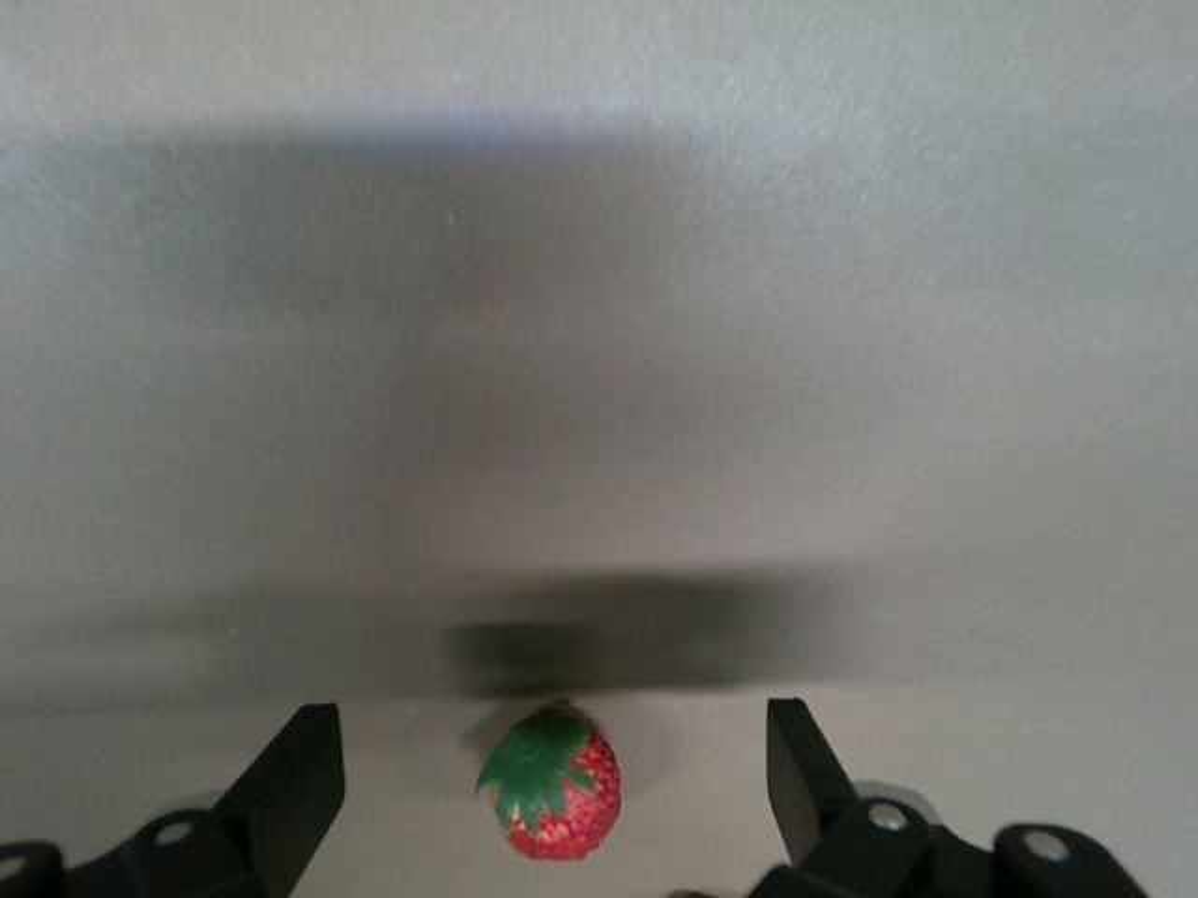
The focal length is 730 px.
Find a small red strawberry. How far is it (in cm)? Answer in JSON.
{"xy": [551, 777], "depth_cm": 16.1}
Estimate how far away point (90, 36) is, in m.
0.13
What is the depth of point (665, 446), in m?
0.16
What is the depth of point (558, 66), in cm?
12.9
